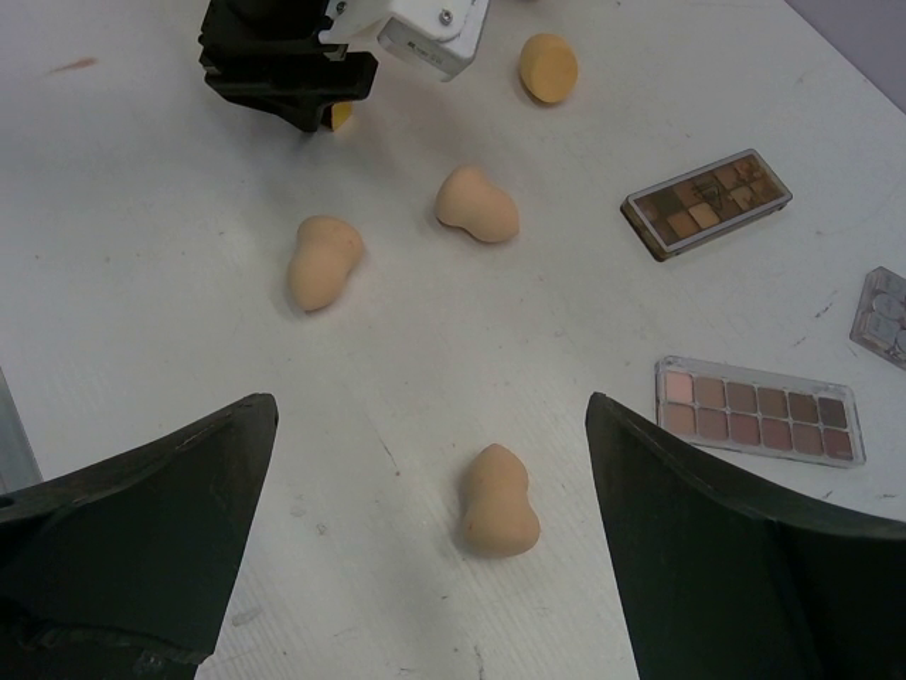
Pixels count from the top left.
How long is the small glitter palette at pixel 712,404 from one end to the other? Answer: 13.3 cm
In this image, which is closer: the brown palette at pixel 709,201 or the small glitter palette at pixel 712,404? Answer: the small glitter palette
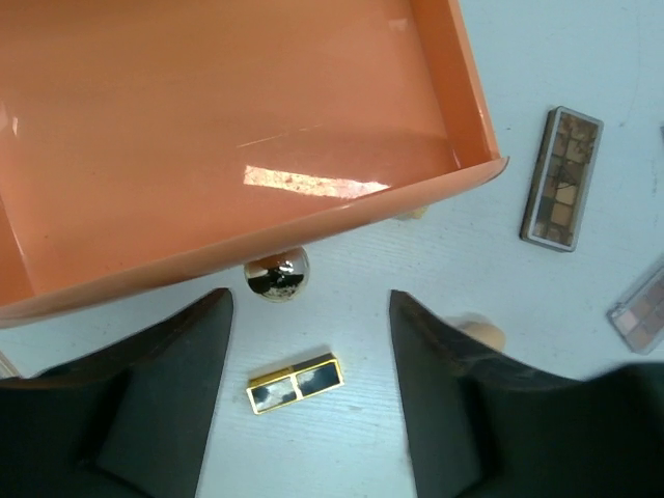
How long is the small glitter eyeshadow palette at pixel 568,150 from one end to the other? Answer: 13.0 cm
